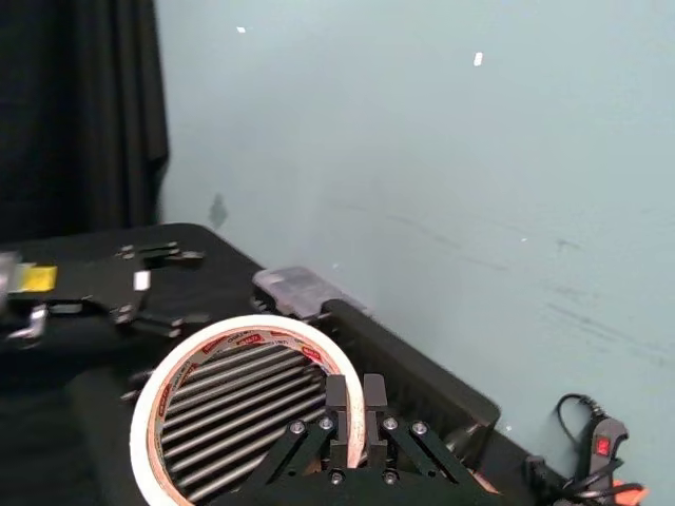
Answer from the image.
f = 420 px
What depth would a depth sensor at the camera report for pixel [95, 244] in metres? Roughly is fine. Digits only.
0.74
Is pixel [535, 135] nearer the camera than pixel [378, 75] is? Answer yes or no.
yes
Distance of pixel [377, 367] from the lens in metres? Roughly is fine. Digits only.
0.42
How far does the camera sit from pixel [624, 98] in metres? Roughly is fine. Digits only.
0.32
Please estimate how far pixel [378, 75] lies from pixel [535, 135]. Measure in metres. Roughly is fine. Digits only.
0.21
